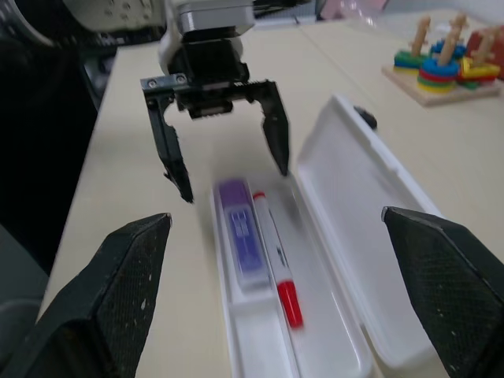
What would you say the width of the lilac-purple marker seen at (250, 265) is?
25 millimetres
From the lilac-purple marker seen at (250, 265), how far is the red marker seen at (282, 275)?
26 millimetres
